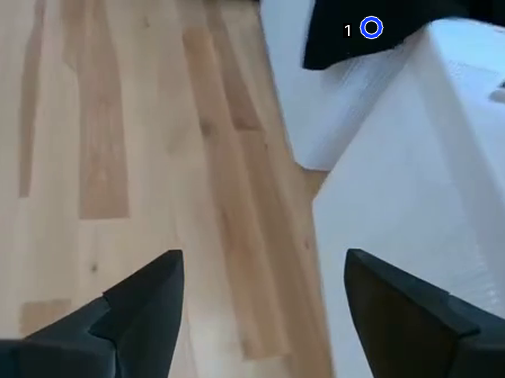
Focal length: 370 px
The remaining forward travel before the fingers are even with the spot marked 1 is 20.5 centimeters.
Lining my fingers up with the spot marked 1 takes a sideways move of 9.6 centimeters to the right.
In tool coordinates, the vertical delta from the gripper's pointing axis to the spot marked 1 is 8.5 centimeters up.
